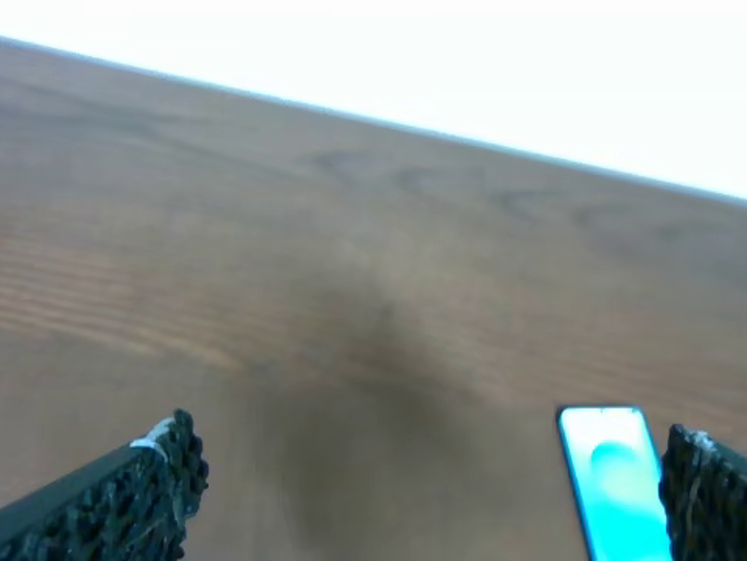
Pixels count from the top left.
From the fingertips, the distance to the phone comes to thirty-three centimetres.
